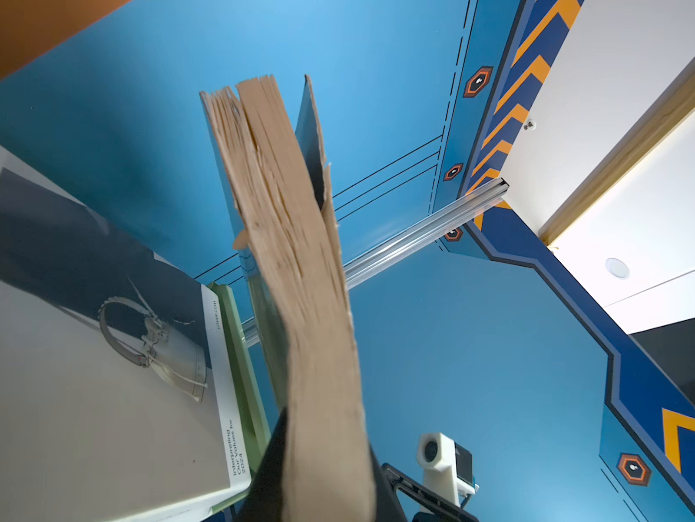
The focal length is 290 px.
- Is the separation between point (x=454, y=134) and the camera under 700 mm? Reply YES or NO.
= YES.
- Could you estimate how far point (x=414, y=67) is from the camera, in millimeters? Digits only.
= 364
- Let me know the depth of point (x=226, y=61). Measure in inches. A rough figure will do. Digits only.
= 10
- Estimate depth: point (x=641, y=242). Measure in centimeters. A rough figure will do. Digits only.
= 172
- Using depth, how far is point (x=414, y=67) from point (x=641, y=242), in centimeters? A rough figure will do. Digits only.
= 200
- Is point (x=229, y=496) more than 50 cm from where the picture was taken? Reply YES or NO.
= NO.
